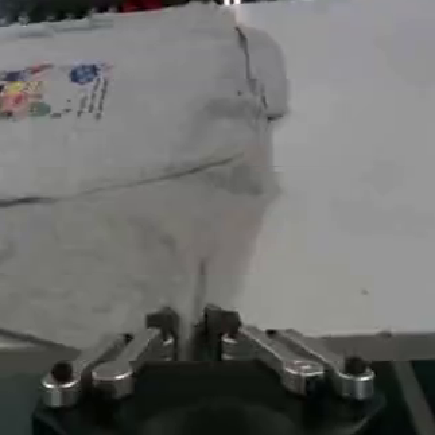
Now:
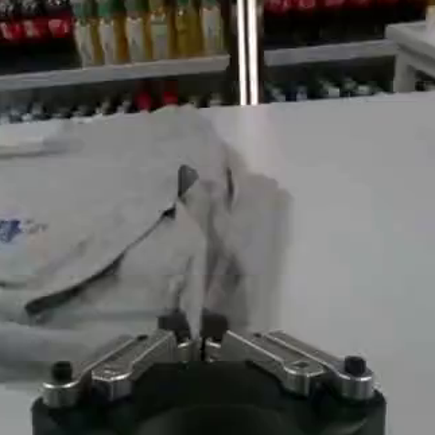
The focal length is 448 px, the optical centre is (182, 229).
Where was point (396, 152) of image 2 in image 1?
[359, 41]
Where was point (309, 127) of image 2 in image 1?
[290, 23]
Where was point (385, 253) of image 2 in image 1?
[340, 110]
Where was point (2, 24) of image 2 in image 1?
out of view
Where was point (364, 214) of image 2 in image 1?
[328, 86]
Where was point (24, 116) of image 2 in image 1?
[14, 24]
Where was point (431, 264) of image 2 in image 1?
[371, 116]
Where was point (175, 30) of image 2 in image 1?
out of view
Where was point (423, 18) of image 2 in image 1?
out of view
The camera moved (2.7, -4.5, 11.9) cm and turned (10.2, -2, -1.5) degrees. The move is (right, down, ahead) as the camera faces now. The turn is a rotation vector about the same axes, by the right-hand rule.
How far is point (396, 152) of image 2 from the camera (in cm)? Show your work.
Same point in image 1: (359, 41)
Lens distortion: small
With the camera's turn undone = (359, 41) rotated by (-10.2, 2, 1.5) degrees = (371, 132)
Shift in x = 371 − 396 = -25 px
Pixels from centre = 371 − 182 = 189 px
Depth = (focal length × move right − pixels from centre × move ahead) ÷ shift = (448 × 2.7 − 189 × 11.9) ÷ (-25) = (1209.6 − 2249.1) ÷ (-25) = -1039.5 ÷ (-25) = 41.6 cm
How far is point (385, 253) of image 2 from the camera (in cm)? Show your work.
Same point in image 1: (340, 110)
Lens distortion: small
With the camera's turn undone = (340, 110) rotated by (-10.2, 2, 1.5) degrees = (355, 196)
Shift in y = 196 − 253 = -57 px
Pixels from centre = 196 − 229 = -33 px
Depth = (focal length × move down − pixels from centre × move ahead) ÷ shift = (448 × (-4.5) − (-33) × 11.9) ÷ (-57) = (-2016 − (-392.7)) ÷ (-57) = -1623.3 ÷ (-57) = 28.5 cm
